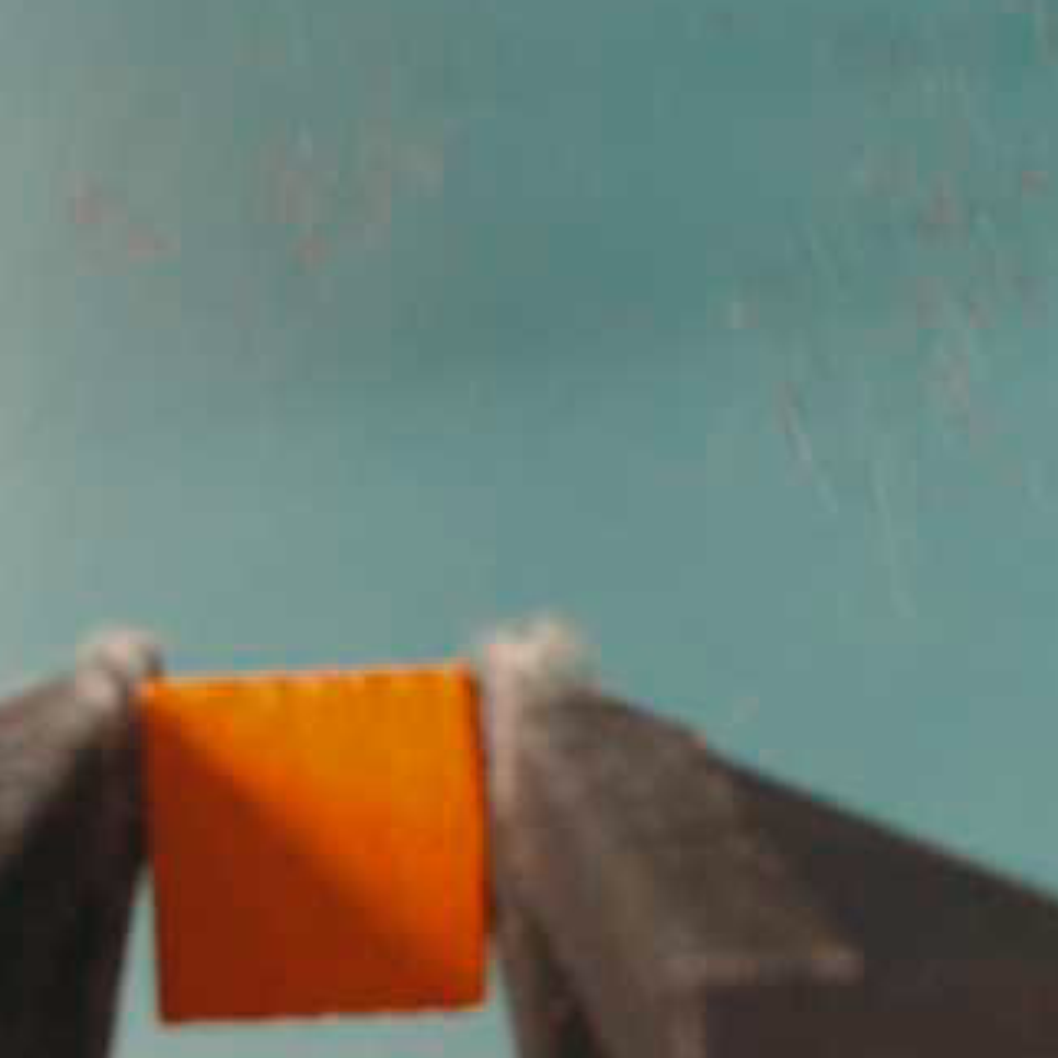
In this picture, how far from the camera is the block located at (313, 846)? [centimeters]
15.1cm.
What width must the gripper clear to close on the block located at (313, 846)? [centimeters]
2.4cm.
